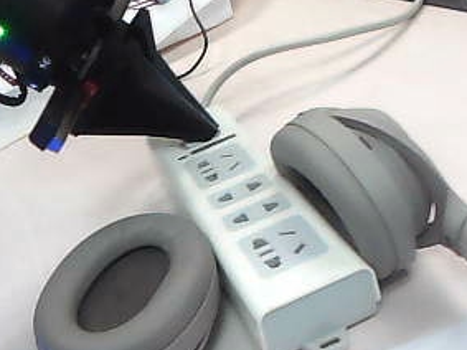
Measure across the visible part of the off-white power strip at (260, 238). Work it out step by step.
Actual size ≈ 5.2 cm
Opposite edges: (219, 262), (312, 208)
Apparent size = √((312 − 219)² + (262 − 208)²) = 108 px
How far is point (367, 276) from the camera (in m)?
0.323
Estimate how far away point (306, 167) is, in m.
0.345
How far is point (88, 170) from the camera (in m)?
0.531
